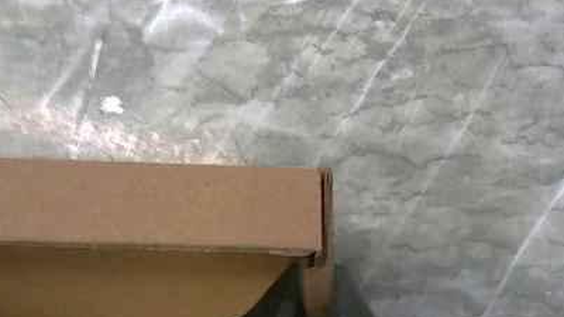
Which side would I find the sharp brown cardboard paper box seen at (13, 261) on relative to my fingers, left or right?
left
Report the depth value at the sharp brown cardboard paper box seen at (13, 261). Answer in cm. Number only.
14
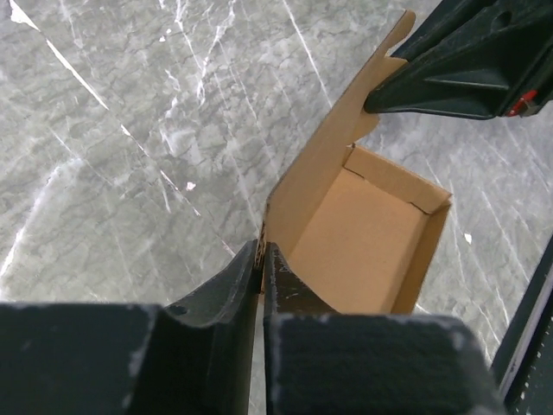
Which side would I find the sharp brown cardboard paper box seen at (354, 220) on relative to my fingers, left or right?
right
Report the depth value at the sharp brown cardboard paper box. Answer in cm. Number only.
26
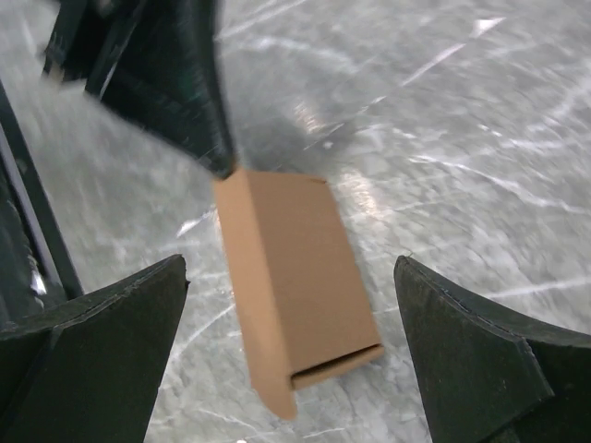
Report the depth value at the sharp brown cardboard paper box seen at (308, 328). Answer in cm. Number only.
21
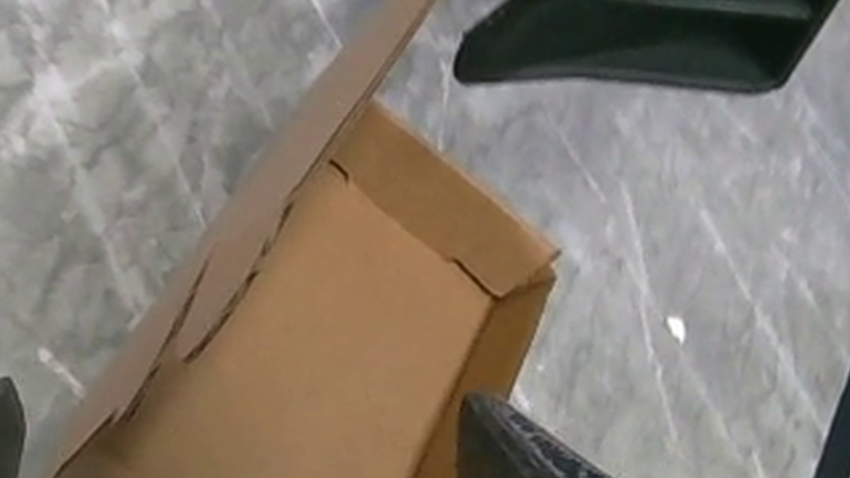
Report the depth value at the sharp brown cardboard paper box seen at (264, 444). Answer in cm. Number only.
26
